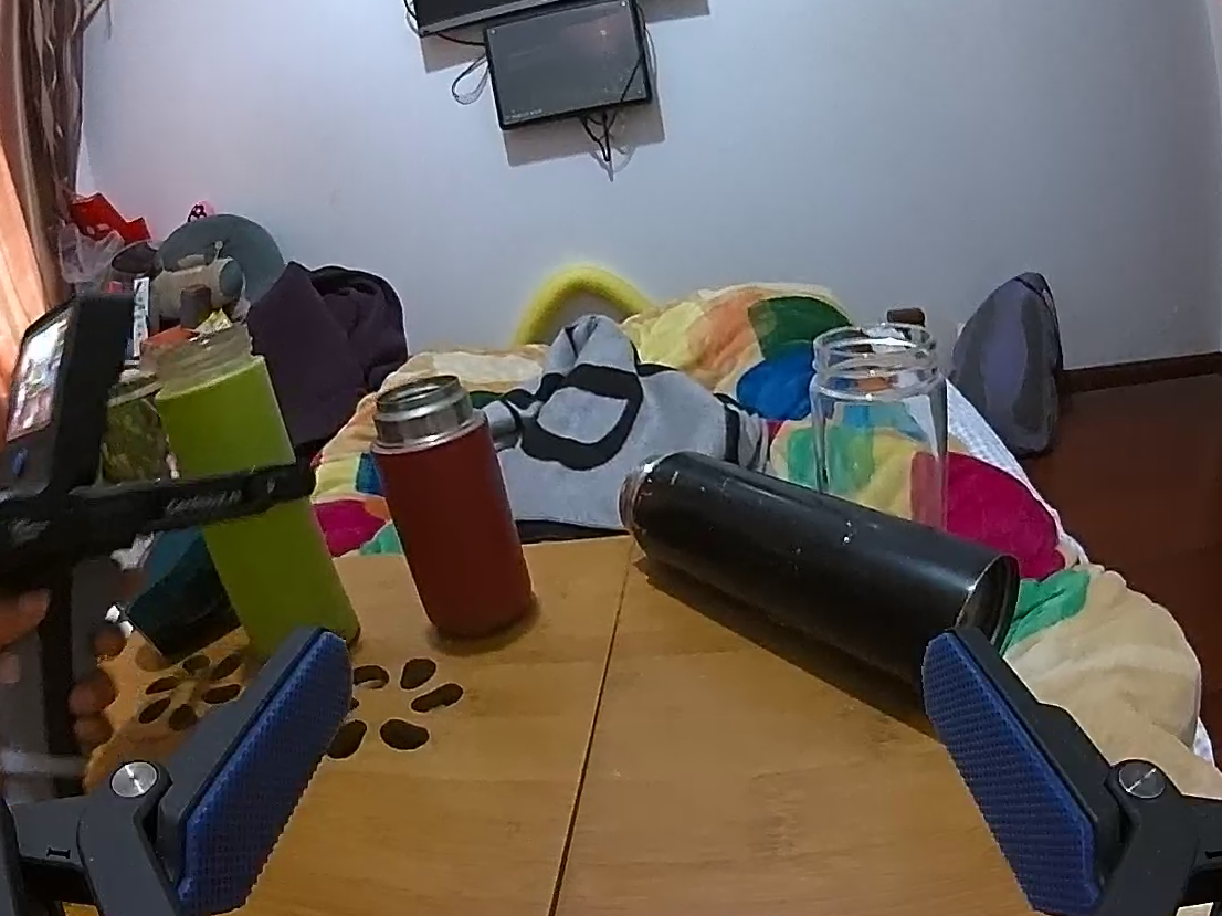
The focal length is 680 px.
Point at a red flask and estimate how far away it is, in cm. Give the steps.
Position in the image: (454, 517)
Opposite edges: (394, 526), (506, 495)
Span in the image = √((506 − 394)² + (526 − 495)²) = 116 px
True span ≈ 5.9 cm
Distance = focal length × true span ÷ span in the image = 680 × 5.9 ÷ 116 = 34.6 cm
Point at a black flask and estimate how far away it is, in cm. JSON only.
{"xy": [813, 561], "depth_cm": 26.7}
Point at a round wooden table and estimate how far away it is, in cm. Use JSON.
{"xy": [758, 816], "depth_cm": 21.0}
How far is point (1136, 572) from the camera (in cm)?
110.6
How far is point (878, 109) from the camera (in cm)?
157.5
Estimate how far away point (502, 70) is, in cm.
154.6
